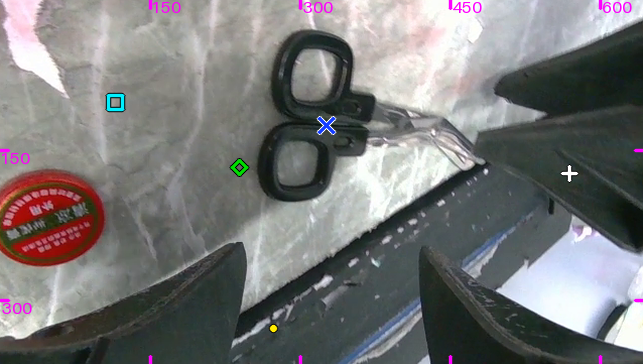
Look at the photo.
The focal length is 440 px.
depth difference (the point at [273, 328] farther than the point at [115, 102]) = 2.6 inches
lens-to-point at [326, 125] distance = 6.6 inches
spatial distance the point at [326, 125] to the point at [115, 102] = 2.9 inches
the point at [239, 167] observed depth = 6.2 inches
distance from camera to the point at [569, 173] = 6.8 inches
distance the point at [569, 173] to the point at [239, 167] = 5.2 inches
